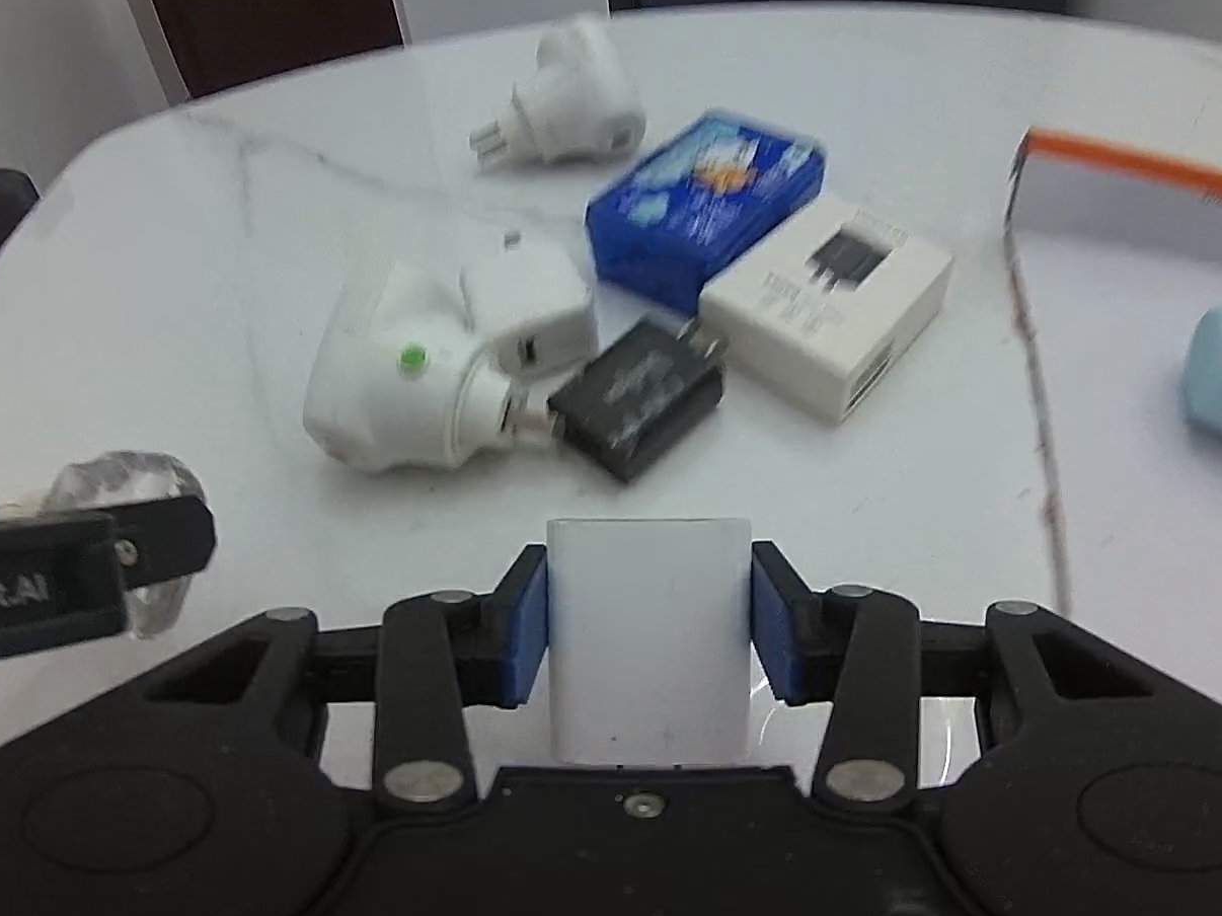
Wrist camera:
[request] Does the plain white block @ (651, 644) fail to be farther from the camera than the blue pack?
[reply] Yes.
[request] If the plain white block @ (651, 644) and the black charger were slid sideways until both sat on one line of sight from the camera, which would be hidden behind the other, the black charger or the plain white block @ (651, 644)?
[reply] The black charger.
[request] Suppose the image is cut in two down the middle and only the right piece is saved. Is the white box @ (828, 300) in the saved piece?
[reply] Yes.
